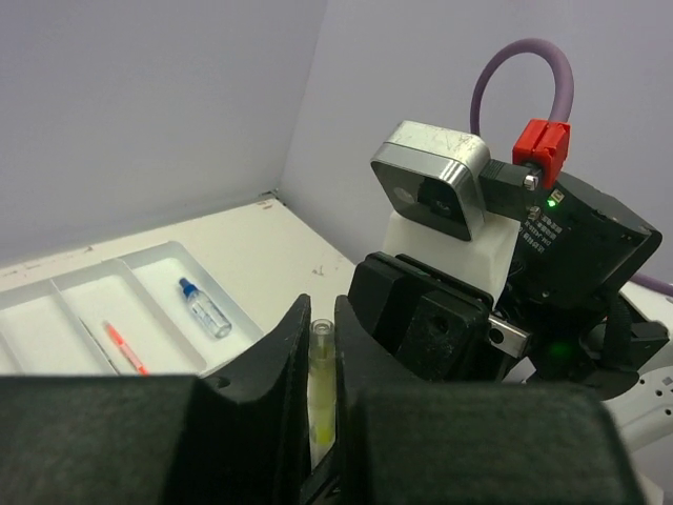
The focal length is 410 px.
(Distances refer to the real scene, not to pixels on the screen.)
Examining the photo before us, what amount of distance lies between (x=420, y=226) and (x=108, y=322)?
58.9 centimetres

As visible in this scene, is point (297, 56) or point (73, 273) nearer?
point (73, 273)

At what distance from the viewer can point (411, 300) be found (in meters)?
0.174

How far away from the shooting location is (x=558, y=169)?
15.2 centimetres

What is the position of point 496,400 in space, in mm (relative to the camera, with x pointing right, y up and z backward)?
(13, -12, -33)

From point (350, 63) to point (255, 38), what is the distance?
0.200 metres

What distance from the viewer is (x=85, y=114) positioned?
61.0 cm

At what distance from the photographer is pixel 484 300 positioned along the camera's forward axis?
166 mm

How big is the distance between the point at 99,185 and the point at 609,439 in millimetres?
807

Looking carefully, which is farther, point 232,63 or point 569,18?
point 232,63

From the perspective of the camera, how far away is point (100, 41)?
22.34 inches

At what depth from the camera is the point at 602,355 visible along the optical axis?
0.245m

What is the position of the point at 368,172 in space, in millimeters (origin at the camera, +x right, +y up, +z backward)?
(55, 182, -892)

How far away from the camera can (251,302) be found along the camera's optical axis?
2.435 ft

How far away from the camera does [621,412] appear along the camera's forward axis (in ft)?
1.397

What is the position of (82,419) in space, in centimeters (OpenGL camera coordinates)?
(-2.0, -1.2, -3.1)

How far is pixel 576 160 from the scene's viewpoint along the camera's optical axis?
63.6 cm

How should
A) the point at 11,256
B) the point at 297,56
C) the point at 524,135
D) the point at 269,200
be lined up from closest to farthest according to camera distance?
the point at 524,135 < the point at 11,256 < the point at 297,56 < the point at 269,200

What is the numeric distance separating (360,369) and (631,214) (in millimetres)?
199

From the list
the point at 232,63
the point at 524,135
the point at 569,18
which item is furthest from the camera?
the point at 232,63

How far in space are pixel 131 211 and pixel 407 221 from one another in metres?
0.738

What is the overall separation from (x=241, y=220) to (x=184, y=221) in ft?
0.400

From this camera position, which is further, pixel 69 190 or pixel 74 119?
pixel 69 190
